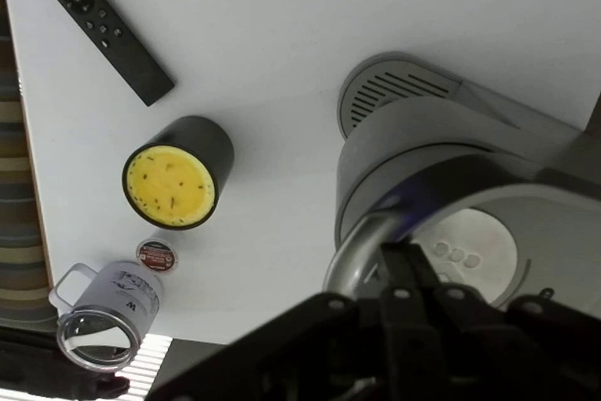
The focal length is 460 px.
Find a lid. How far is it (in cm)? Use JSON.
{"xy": [97, 339], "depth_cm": 52.4}
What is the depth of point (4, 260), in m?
0.667
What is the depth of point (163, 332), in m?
0.656
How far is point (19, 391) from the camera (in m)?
1.027
